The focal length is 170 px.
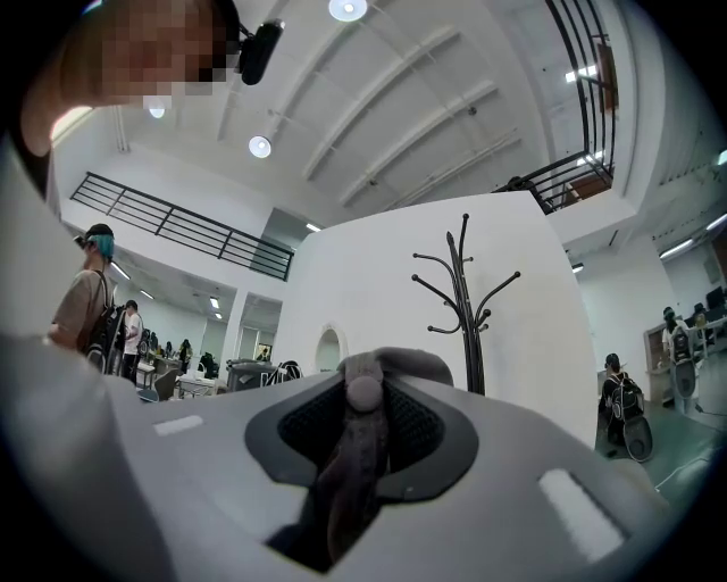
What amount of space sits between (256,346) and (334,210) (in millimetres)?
5777

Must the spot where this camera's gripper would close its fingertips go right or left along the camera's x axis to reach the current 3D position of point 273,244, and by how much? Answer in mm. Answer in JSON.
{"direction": "left", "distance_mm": 2330}

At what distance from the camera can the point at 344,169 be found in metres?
4.61

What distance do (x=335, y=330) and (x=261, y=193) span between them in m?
4.81

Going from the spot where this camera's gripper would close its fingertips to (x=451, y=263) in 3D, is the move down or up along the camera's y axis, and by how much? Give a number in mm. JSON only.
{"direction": "up", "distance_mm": 200}

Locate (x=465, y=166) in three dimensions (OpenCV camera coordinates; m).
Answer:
(2.855, -3.516, 3.897)

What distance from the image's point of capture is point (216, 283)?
2850 millimetres

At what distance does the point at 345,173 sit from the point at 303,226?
2144 millimetres

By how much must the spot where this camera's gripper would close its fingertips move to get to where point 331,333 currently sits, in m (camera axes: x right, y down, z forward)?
(-0.342, 0.399, 1.541)

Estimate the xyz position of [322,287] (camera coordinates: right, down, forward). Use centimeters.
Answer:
(-57.1, -1.6, 216.5)

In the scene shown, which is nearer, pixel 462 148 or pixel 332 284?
pixel 332 284

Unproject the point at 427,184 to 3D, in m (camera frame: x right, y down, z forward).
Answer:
(1.946, -3.280, 4.749)

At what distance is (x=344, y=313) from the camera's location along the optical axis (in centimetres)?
159.3

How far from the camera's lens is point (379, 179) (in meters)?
4.79

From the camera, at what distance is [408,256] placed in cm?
121.1

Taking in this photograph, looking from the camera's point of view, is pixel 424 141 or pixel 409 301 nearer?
pixel 409 301

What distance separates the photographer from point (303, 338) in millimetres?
2135

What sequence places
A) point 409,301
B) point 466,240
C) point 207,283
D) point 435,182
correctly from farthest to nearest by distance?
point 435,182
point 207,283
point 409,301
point 466,240

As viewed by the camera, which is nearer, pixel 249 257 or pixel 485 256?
pixel 485 256

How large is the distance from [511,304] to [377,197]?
580.5 cm

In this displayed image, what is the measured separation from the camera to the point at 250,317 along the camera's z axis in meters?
5.30

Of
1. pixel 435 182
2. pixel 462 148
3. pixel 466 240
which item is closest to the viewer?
pixel 466 240

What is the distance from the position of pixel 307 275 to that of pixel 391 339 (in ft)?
6.95

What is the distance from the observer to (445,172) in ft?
13.94

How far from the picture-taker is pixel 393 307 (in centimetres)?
116.6

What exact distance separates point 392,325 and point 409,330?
0.14 metres

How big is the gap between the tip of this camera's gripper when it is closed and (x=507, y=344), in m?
0.81
